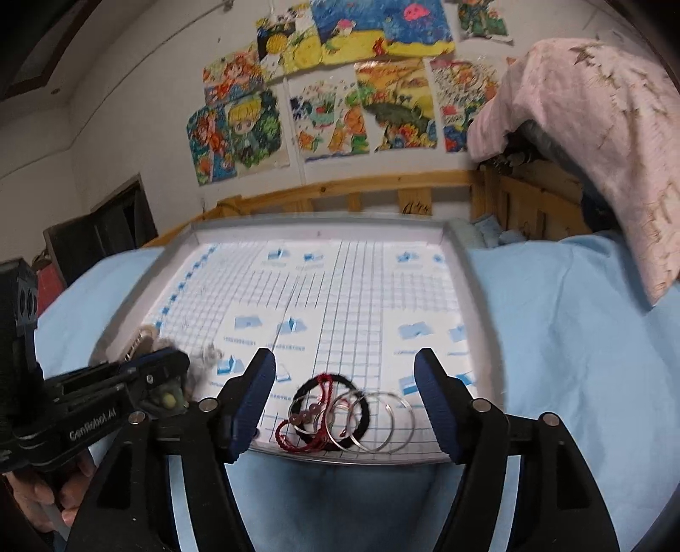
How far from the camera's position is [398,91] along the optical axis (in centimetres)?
72.1

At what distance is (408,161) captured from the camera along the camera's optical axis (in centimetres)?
85.3

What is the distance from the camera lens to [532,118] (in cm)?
27.5

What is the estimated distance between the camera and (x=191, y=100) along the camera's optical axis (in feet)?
2.729

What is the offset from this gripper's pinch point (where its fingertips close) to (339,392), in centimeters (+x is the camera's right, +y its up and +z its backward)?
(-0.3, -3.6, -4.0)

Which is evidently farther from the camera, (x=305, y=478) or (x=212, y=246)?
(x=212, y=246)

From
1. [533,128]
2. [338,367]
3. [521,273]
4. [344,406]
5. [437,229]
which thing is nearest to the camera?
[344,406]

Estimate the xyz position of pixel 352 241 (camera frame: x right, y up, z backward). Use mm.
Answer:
(12, 54, -309)

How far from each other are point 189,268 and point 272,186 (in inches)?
32.05

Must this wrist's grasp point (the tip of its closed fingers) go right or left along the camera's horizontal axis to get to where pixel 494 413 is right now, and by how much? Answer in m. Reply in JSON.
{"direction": "right", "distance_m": 0.047}

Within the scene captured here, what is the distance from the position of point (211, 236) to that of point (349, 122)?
74.6 centimetres

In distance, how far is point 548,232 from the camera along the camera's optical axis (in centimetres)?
48.2

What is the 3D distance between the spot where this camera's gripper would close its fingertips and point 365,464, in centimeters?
7.1

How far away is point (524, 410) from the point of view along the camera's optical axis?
12.5 centimetres

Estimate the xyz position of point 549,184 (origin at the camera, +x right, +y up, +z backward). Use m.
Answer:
(0.482, 0.238, -0.431)

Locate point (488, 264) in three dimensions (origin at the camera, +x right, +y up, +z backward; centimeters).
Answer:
(15.3, 2.3, -24.3)

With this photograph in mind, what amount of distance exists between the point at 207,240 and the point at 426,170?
805 millimetres

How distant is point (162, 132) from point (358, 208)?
3.603 feet

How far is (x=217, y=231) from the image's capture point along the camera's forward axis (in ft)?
1.083

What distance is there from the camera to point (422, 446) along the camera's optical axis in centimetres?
13.6

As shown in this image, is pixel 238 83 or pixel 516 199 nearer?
pixel 516 199

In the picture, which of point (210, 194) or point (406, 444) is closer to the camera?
point (406, 444)

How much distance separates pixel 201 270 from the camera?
0.286 metres

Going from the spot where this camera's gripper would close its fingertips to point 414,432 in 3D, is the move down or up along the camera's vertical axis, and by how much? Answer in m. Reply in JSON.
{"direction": "down", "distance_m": 0.057}

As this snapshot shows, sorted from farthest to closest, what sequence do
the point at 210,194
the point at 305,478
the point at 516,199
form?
1. the point at 210,194
2. the point at 516,199
3. the point at 305,478

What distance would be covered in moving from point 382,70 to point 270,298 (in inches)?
36.27

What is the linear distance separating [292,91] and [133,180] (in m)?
1.121
